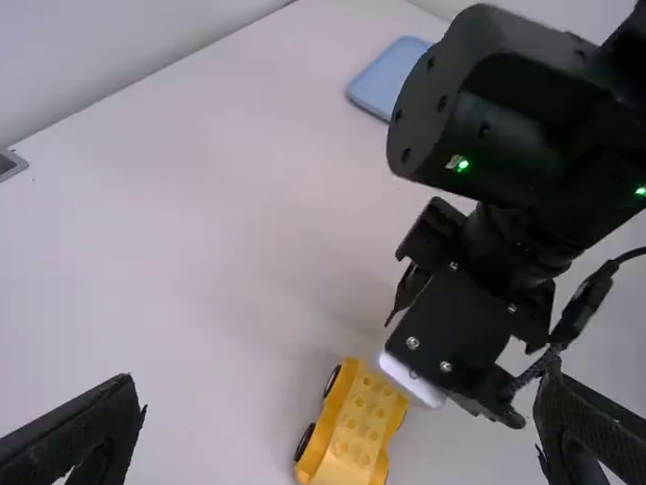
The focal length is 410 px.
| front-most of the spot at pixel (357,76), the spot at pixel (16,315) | the spot at pixel (16,315) |
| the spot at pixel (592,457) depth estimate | 7.8 cm |
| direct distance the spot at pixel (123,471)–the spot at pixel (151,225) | 30.8 cm |
